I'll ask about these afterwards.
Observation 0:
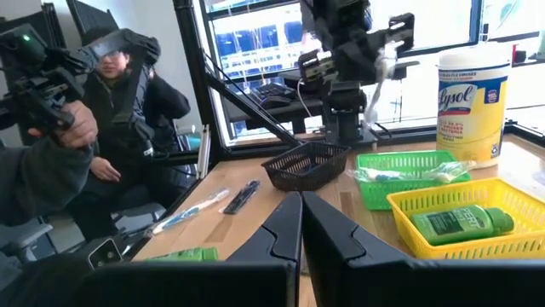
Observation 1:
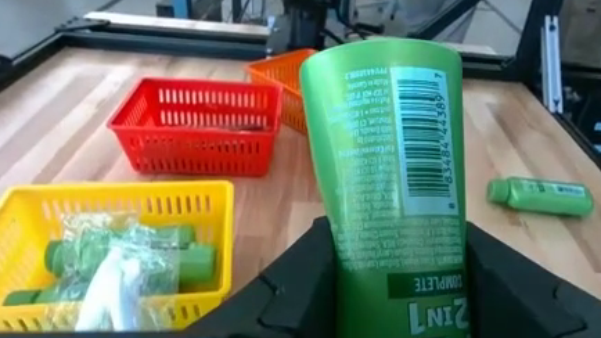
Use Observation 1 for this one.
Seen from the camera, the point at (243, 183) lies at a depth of 46.4 centimeters.
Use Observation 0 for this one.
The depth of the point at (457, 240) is 30.2 centimeters.
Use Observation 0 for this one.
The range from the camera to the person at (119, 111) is 77.5 centimeters.
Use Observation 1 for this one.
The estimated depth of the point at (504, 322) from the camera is 7.1 centimeters.
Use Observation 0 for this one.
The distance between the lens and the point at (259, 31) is 310.2 centimeters.
